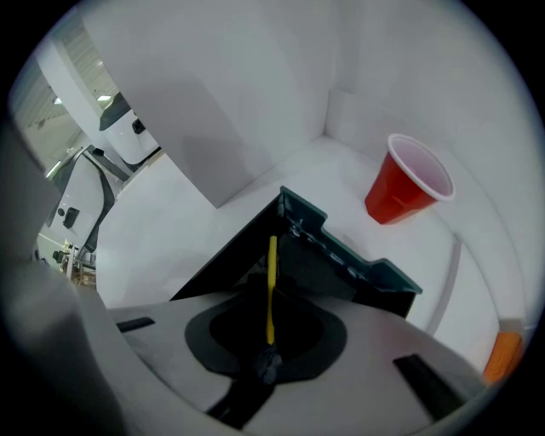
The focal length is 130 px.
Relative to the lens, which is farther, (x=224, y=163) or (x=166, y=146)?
(x=224, y=163)

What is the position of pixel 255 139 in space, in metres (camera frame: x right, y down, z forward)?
(-0.020, -0.082, 0.122)

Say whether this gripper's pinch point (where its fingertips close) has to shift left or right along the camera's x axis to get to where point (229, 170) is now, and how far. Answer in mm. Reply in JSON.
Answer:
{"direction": "left", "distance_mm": 40}

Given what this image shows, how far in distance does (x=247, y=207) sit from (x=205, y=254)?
0.070 m

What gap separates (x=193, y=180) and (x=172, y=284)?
0.117 meters

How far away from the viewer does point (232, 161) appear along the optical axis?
0.122 metres

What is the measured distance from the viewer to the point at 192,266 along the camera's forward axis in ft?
0.397

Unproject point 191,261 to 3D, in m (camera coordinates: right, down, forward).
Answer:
(-0.091, 0.049, 0.124)

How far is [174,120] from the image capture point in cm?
6.1

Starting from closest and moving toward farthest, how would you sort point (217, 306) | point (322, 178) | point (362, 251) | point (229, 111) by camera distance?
point (217, 306), point (229, 111), point (362, 251), point (322, 178)

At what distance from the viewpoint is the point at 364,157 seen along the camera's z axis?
17.5cm

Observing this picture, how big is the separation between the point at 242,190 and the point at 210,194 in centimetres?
4.2

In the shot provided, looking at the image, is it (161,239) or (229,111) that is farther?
(161,239)

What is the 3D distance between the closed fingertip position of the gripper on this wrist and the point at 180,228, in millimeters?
127

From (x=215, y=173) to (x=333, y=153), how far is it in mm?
174

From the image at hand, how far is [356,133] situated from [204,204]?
25.0 cm

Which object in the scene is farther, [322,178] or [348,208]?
[322,178]

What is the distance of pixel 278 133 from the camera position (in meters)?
0.137

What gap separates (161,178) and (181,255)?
190 mm

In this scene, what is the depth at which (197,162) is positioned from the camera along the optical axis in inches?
3.82

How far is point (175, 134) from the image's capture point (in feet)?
0.226

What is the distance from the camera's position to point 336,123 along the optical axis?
0.571ft

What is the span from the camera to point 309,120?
15.5 centimetres

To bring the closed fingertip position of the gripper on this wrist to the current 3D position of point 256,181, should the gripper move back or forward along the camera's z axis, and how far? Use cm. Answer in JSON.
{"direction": "forward", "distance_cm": 5.9}

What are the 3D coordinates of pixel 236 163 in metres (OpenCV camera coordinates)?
(-0.040, -0.057, 0.128)

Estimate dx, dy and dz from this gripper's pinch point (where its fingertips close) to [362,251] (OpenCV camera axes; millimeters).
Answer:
(96, -18, 6)

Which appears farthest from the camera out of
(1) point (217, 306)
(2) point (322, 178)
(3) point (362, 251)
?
(2) point (322, 178)
